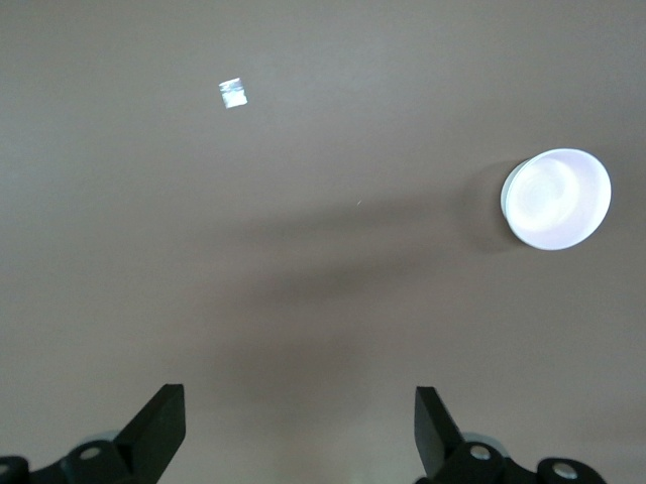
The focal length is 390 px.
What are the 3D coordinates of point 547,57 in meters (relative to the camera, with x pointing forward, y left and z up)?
(0.447, -0.255, 0.218)

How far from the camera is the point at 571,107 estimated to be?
46.3 cm

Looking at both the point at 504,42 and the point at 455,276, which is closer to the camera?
the point at 504,42

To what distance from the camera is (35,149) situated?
18.97 inches

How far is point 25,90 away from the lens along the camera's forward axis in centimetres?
46.2

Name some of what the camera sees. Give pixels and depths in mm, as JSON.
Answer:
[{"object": "pink bowl", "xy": [558, 199], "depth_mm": 491}]

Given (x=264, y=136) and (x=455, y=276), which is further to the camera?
(x=455, y=276)

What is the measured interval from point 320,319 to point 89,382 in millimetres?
360

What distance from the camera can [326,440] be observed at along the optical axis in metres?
0.60

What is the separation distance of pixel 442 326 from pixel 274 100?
37.2cm

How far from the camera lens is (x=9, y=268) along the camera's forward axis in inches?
20.70

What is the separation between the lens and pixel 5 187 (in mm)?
495

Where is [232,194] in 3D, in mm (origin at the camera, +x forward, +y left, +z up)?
(497, 119, 66)

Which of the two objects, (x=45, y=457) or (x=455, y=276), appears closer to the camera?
(x=455, y=276)

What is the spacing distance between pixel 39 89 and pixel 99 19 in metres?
0.11

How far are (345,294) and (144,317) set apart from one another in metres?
0.28

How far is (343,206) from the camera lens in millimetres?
500

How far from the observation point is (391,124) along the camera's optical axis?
1.542 feet
